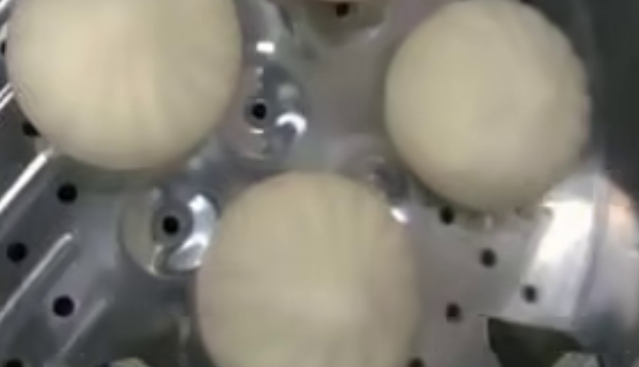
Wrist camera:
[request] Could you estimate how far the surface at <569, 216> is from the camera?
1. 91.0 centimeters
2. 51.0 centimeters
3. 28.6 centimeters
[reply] 3. 28.6 centimeters
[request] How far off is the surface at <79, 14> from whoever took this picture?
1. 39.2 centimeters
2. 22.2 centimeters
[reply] 2. 22.2 centimeters
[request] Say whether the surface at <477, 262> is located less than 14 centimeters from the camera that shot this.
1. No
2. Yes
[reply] 1. No
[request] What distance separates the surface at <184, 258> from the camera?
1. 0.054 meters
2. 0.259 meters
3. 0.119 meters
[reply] 2. 0.259 meters
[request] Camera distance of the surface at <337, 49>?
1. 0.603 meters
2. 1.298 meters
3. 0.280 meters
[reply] 3. 0.280 meters
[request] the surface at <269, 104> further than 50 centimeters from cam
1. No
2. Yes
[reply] 1. No
